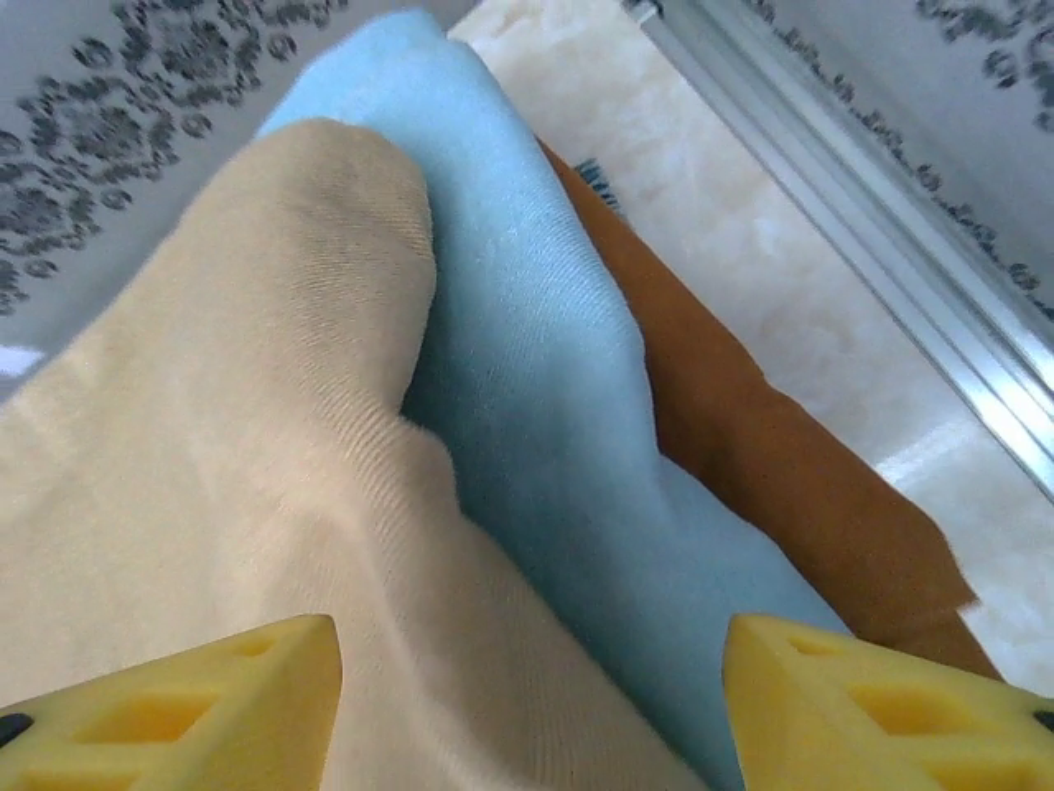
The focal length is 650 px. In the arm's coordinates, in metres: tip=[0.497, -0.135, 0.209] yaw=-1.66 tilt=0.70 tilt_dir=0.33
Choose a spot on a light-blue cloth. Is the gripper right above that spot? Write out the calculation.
Light-blue cloth: pixel (544, 414)
Spot straight below the gripper: (604, 604)
Gap right in the image ~ -0.015 m
Gap up in the image ~ 0.043 m
Image right, in the arm's axes = (cos(yaw), sin(yaw)) = (cos(-1.66), sin(-1.66)) = (-0.089, -0.996)
Image up, in the arm's axes = (-sin(yaw), cos(yaw)) = (0.996, -0.089)
Move = gap right * image right + gap up * image up = -0.015 * (-0.089, -0.996) + 0.043 * (0.996, -0.089) = (0.044, 0.011) m
Goal = tip + move = (0.497, -0.135) + (0.044, 0.011) = (0.541, -0.124) m
Length of the move = sqrt(0.044**2 + 0.011**2) = 0.045 m
Lined up (within 0.02 m)? 0.045 >= 0.02, so no
